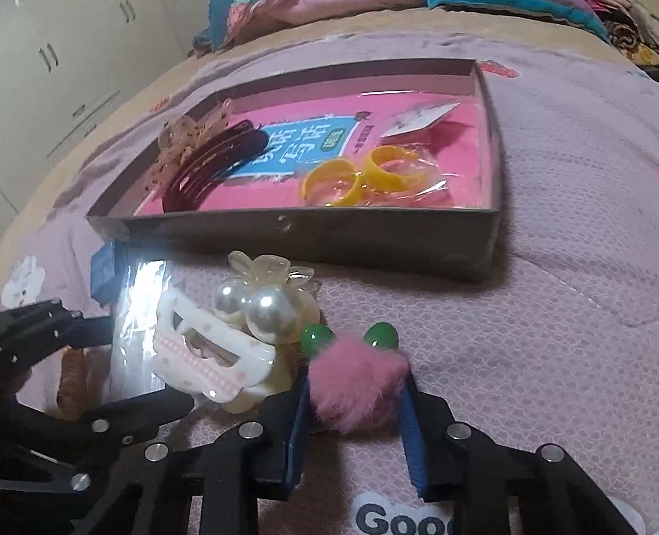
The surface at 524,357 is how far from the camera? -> Its depth is about 10.0 centimeters.
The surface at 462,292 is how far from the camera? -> Its depth is about 12.5 centimeters.
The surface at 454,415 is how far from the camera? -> Its depth is about 9.7 centimeters.
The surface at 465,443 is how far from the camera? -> Its depth is about 6.5 centimeters.
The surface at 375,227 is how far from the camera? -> Its depth is about 12.3 centimeters.
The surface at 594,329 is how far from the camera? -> Its depth is about 9.4 centimeters.
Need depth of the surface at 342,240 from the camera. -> Roughly 13.5 centimeters.
